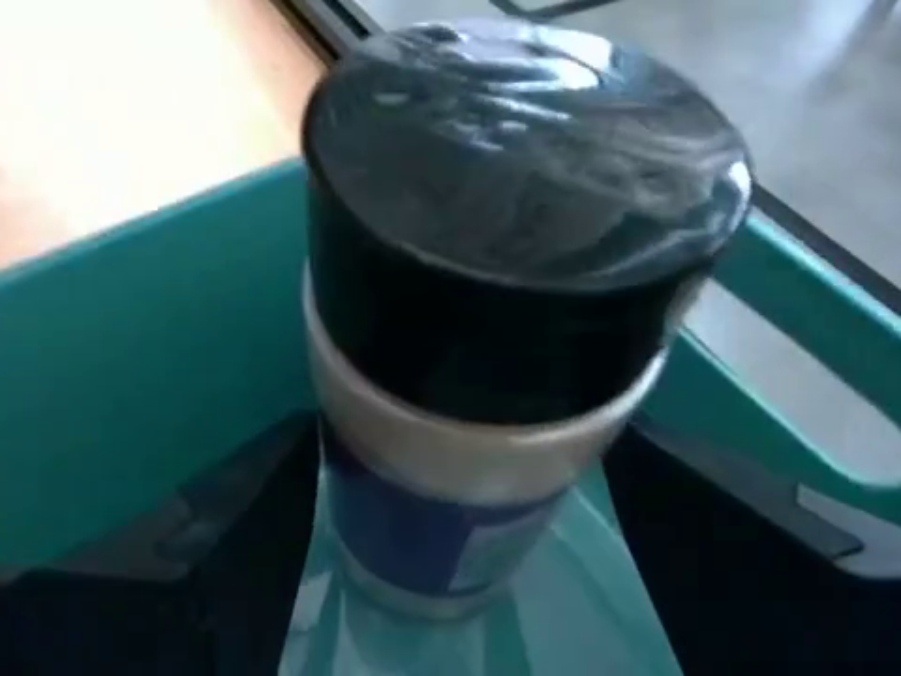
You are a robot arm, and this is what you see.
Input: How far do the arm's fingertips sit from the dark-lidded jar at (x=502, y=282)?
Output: I'd put it at 60 mm.
